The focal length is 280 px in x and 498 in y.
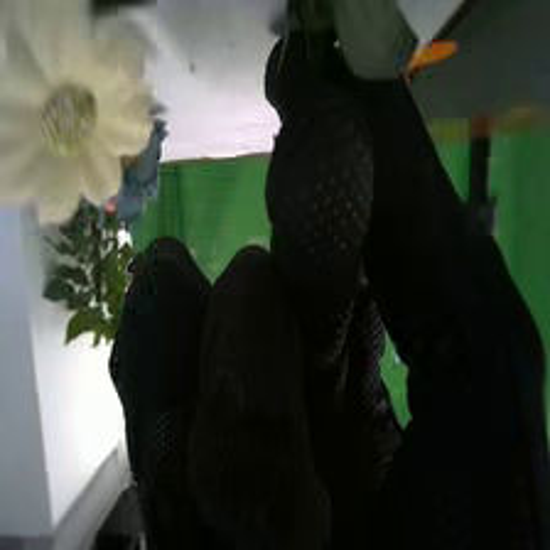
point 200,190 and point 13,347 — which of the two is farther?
point 13,347

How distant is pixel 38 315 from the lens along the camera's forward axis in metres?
2.368

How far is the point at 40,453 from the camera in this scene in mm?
2438

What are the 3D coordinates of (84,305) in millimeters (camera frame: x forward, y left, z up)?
(2613, 1833, -175)

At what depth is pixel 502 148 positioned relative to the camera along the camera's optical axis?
1128 millimetres

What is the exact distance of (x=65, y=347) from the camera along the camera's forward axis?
260.1cm

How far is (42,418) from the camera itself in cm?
242.6

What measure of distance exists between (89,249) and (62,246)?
0.209 metres

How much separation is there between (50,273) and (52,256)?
89 millimetres

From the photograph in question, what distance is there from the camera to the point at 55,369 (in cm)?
252.0

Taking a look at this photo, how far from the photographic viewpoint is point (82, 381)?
2.779 metres

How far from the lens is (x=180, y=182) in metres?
1.359

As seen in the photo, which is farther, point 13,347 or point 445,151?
point 13,347

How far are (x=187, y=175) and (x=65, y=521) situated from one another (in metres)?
2.623

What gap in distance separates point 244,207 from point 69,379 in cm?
238.0

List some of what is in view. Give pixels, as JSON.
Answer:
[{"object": "blue flower", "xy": [143, 173]}, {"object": "dark green sprig", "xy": [371, 40]}, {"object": "cream flower", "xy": [74, 116]}]

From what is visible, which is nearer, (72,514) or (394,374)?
(394,374)

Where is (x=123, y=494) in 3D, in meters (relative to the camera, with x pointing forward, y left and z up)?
(3.274, 1.829, -1.486)
